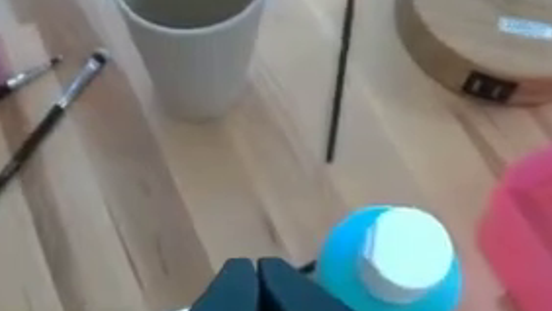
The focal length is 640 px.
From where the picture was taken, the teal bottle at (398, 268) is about 20.2 cm away.
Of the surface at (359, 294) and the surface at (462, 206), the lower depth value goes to the surface at (359, 294).
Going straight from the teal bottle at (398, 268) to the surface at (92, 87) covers 27.4 cm.
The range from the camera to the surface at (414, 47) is 42.8 cm.
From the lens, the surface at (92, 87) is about 41.1 cm away.
